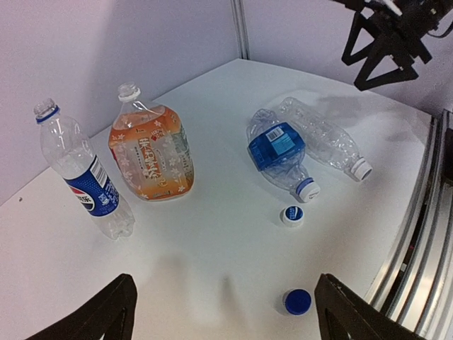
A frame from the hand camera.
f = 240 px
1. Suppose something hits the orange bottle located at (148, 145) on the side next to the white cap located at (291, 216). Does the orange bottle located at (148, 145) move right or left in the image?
Left.
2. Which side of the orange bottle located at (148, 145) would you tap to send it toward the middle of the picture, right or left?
Left.
